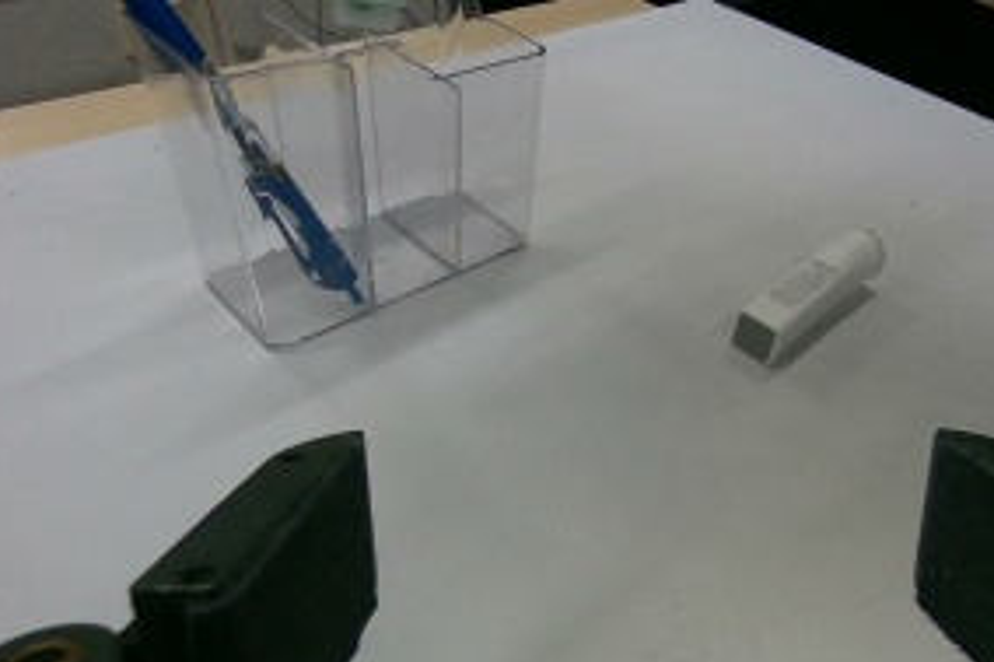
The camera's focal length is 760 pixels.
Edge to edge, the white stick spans 0.025 m.
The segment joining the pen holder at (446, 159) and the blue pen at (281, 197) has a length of 0.064 m.
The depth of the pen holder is 0.279 m.
